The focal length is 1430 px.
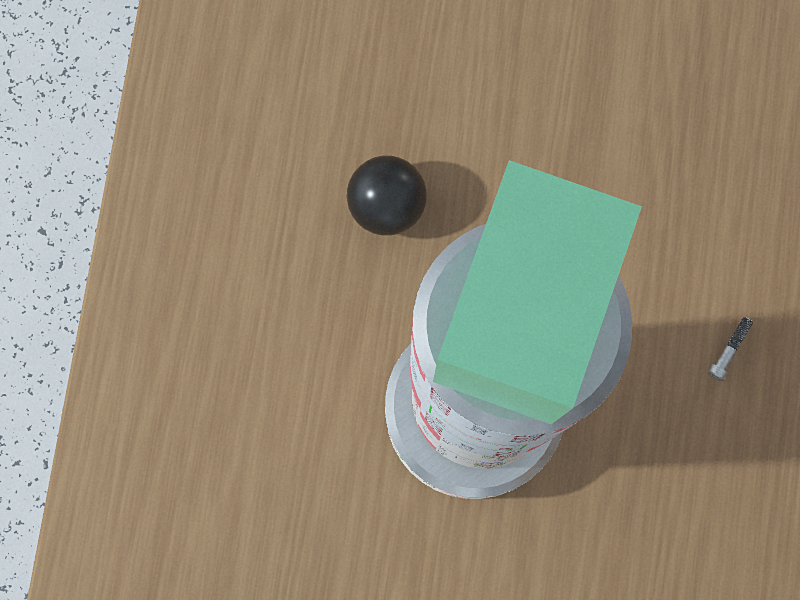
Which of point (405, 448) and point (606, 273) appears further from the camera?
point (405, 448)

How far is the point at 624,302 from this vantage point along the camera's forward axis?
1.402 ft

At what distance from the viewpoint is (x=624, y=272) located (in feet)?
2.331

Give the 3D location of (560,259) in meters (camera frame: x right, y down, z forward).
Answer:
(0.042, -0.011, 0.372)

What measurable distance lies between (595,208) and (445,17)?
0.379 metres

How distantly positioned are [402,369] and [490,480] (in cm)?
6.6

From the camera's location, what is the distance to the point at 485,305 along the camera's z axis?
0.370m

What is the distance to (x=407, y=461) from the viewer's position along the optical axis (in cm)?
66.3

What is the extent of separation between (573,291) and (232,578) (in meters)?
0.365

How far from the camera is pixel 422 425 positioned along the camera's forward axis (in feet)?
2.035

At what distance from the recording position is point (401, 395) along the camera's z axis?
66.5 centimetres

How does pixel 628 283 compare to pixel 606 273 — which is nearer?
pixel 606 273

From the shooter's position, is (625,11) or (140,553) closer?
(140,553)

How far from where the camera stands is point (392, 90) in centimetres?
72.6

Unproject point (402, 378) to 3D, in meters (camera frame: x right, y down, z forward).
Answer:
(0.001, 0.037, 0.667)

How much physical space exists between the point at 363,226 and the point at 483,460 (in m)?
0.152

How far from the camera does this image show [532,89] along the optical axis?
2.382 ft
